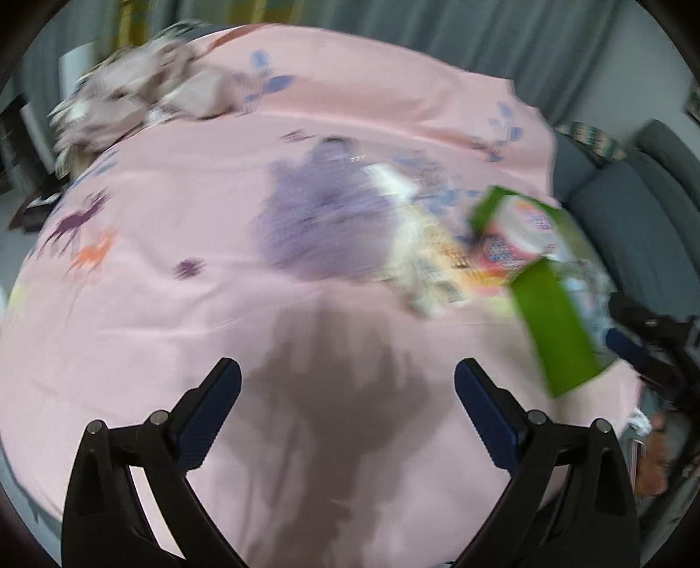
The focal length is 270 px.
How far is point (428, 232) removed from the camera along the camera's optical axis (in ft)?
0.80

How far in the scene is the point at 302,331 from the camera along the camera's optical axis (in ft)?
0.67

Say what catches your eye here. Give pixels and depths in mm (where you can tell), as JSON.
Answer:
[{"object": "grey sofa", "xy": [634, 227]}, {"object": "crumpled pale cloth", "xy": [131, 101]}, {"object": "green box", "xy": [555, 315], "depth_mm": 217}]

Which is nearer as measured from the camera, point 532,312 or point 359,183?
point 359,183

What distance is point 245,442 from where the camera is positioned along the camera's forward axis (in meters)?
0.14

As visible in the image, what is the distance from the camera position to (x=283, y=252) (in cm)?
20.1

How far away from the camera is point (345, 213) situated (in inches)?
8.16

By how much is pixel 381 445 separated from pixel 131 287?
0.796ft

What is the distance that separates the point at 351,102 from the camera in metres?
0.47

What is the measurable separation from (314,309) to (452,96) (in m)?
0.60

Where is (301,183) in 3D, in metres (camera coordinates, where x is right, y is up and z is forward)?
(-0.037, 0.078, 0.192)

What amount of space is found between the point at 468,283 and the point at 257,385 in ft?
0.68

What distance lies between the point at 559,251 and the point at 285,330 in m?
0.47

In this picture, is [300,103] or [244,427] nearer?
[244,427]

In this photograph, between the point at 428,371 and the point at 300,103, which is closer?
the point at 428,371

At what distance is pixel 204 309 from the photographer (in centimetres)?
19.1

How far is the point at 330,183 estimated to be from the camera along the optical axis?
199 mm

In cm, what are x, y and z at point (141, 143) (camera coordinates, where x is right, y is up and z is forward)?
(-34.2, 23.3, 29.2)
